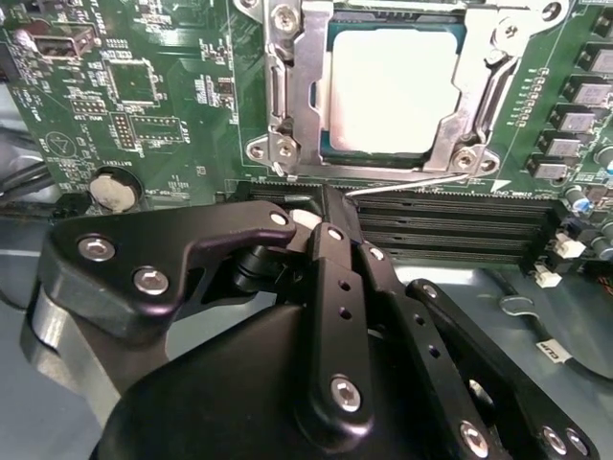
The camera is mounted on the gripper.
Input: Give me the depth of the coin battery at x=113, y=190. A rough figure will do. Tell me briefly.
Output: About 7 inches.
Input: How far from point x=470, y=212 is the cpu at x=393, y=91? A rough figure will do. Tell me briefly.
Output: About 3 inches.
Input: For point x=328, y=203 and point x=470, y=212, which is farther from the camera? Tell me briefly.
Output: Point x=470, y=212 is further away.
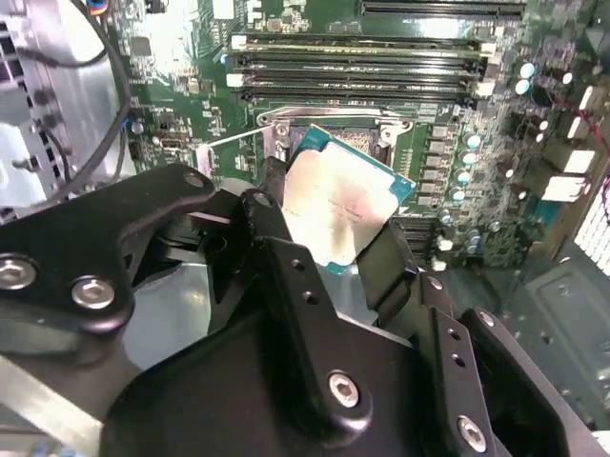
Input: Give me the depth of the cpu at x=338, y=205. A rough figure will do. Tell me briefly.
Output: About 6 inches.
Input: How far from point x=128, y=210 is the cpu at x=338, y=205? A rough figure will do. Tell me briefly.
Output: About 3 inches.
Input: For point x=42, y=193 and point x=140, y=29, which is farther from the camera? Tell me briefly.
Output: Point x=140, y=29 is further away.
